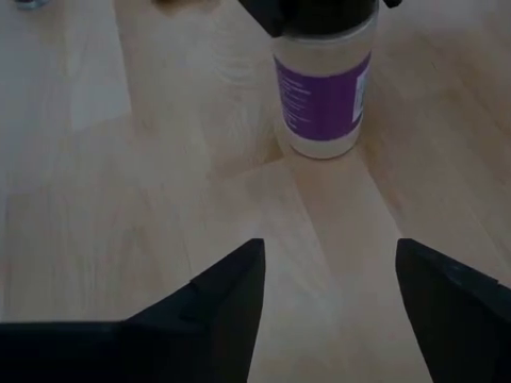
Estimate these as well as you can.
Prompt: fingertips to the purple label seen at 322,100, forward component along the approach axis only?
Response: ~6.8 cm

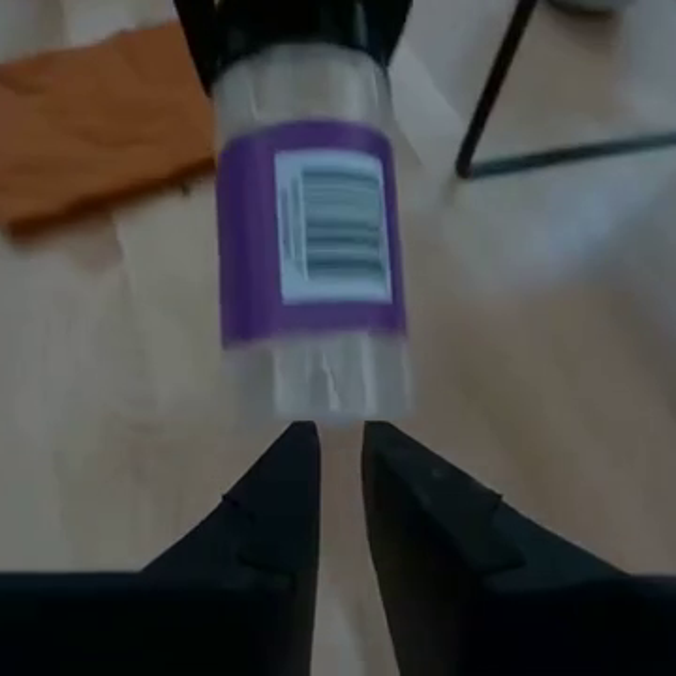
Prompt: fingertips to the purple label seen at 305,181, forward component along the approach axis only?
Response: ~4.8 cm

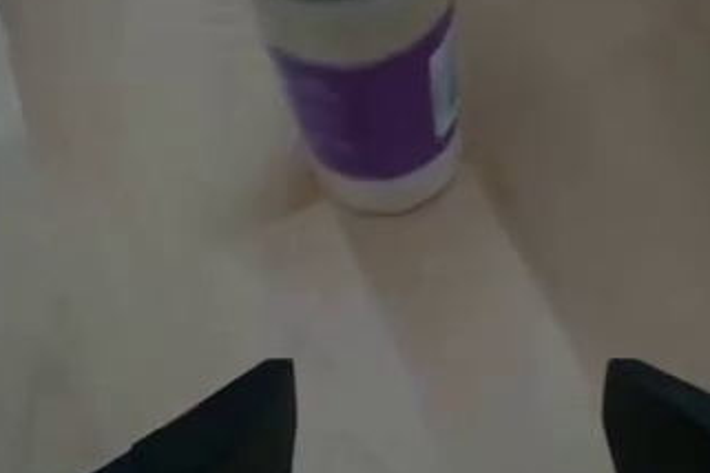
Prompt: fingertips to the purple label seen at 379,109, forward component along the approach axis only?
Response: ~7.7 cm

